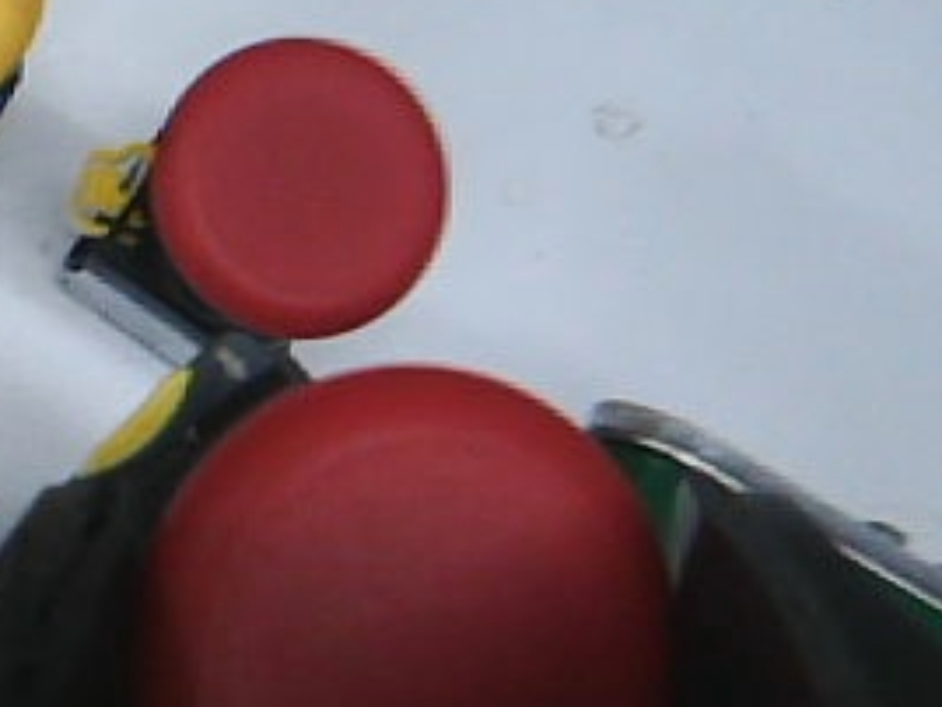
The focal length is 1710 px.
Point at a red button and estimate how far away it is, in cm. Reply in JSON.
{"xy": [407, 589], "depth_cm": 11.2}
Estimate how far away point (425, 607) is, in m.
0.112
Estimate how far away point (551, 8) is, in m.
0.310
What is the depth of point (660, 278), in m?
0.308
